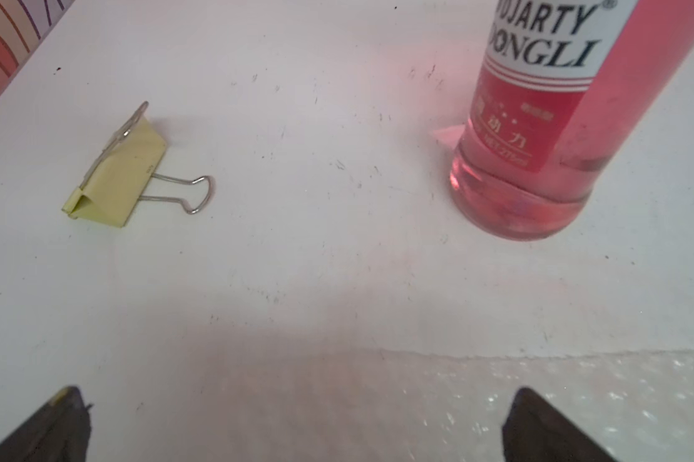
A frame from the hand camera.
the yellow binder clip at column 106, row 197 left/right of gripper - Left.
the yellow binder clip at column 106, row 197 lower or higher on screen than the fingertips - Higher.
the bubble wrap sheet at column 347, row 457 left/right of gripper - Right.
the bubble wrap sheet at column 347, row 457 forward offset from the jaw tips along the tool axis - 1 inch.
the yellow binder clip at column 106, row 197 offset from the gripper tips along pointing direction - 5 inches.
